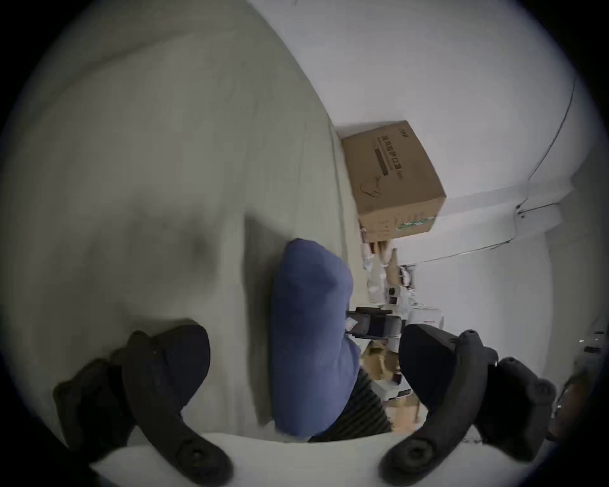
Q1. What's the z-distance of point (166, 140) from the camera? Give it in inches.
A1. 2.7 inches

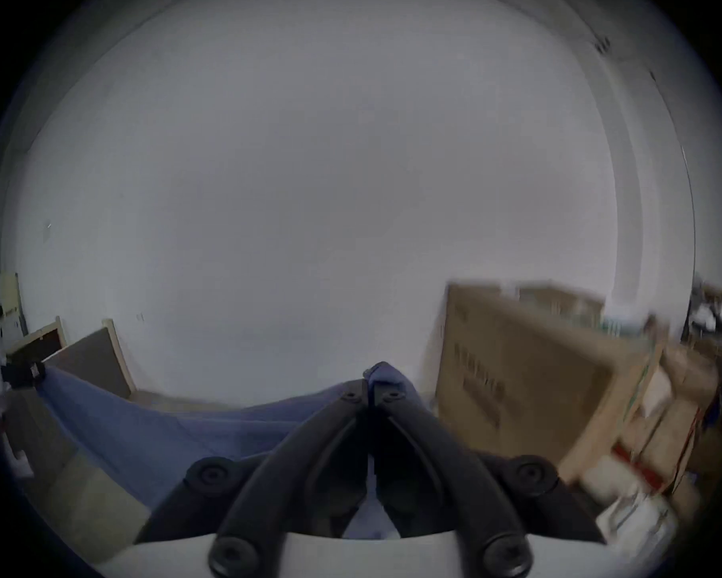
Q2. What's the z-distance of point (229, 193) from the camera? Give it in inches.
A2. 24.2 inches

